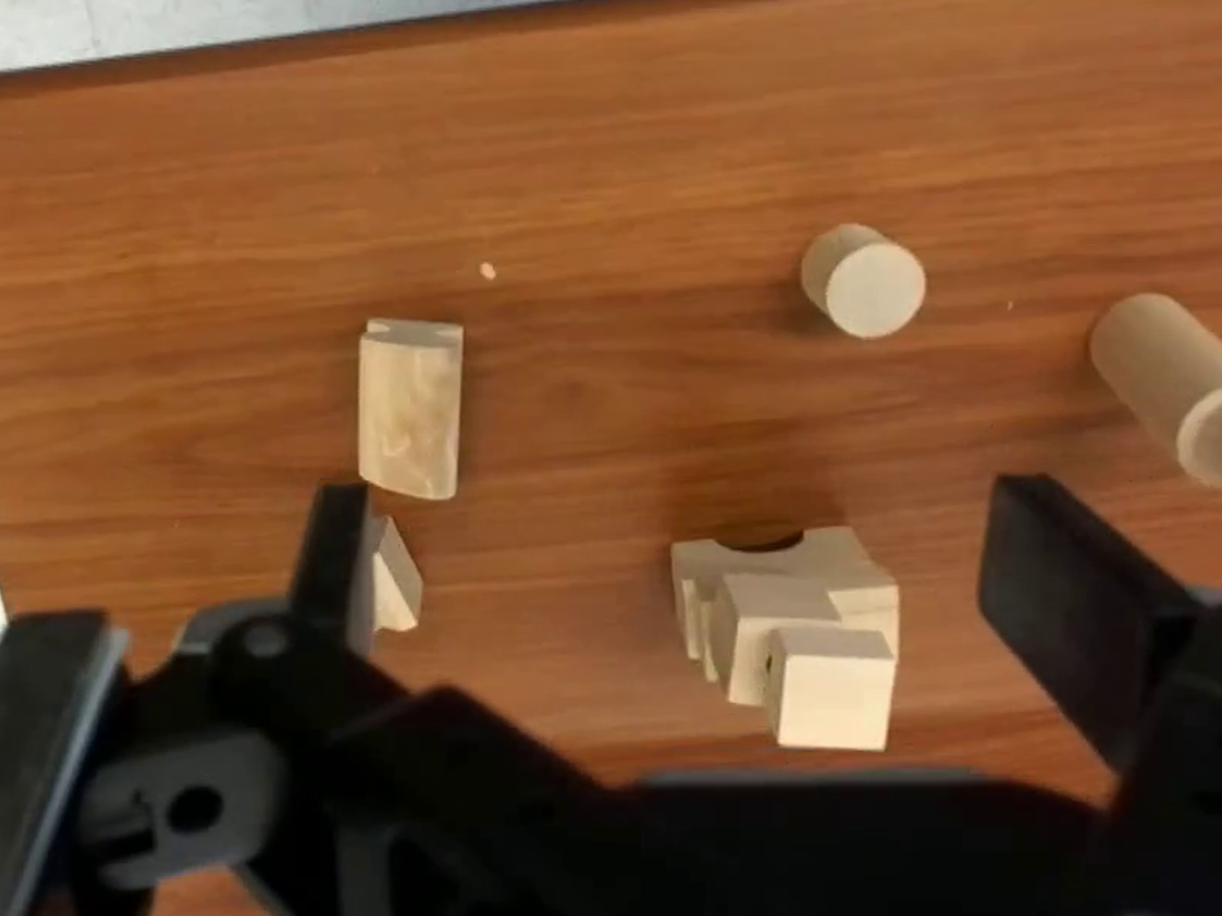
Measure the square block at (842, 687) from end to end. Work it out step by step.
Real span ≈ 3.4 cm
Endpoints: (767, 684), (893, 689)
Span in pixels = √((893 - 767)² + (689 - 684)²) = 126 px
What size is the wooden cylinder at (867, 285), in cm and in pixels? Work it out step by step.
Real span ≈ 3.8 cm
Endpoints: (809, 246), (914, 316)
Span in pixels = √((914 - 809)² + (316 - 246)²) = 126 px
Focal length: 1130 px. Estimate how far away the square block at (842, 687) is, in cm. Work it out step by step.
Depth = focal length · real span / span in pixels = 1130 · 3.4 / 126 = 30.5 cm
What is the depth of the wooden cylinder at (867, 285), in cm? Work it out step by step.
Depth = focal length · real span / span in pixels = 1130 · 3.8 / 126 = 34.1 cm
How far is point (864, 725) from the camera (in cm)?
31.7
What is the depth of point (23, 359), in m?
0.38
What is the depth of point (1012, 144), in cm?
35.1
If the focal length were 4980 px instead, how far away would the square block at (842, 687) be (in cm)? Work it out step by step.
Depth = focal length · real span / span in pixels = 4980 · 3.4 / 126 = 134.4 cm
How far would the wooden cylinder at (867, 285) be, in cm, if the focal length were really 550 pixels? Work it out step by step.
Depth = focal length · real span / span in pixels = 550 · 3.8 / 126 = 16.6 cm
